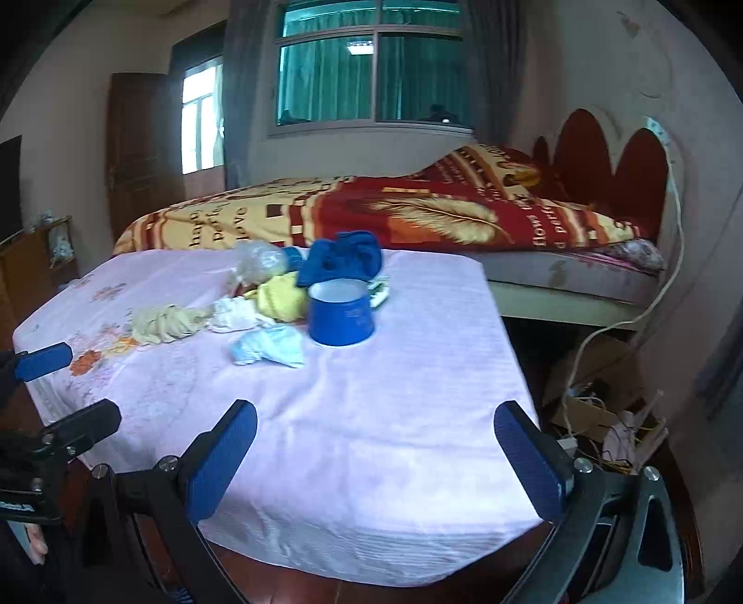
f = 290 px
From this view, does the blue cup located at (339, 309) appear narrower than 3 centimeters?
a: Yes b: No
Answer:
b
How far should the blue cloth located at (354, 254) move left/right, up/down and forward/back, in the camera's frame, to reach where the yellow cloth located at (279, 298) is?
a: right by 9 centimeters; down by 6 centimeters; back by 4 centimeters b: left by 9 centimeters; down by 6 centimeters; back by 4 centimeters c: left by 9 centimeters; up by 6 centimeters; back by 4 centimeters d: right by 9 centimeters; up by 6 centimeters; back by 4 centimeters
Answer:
b
